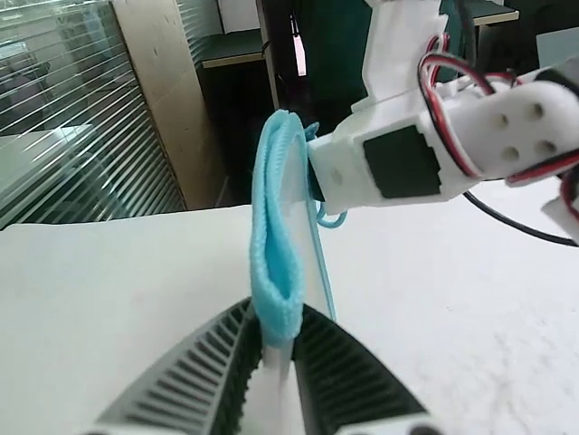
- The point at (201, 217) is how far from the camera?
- 0.537 m
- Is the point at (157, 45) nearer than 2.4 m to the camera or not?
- yep
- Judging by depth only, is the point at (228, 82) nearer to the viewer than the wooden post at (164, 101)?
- nope
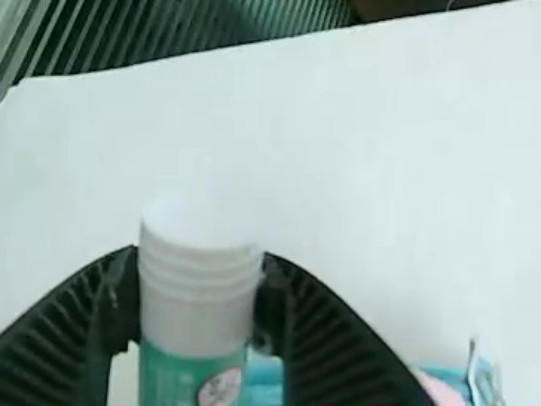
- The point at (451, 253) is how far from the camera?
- 0.381 m
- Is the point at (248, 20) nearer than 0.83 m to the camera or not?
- nope
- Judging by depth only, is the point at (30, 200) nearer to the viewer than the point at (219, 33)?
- yep
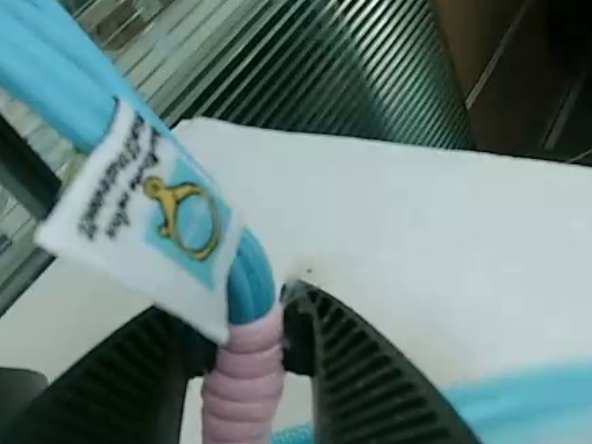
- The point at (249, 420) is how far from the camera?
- 0.128 m
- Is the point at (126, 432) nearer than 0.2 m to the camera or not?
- yep
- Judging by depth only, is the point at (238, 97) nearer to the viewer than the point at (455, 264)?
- nope
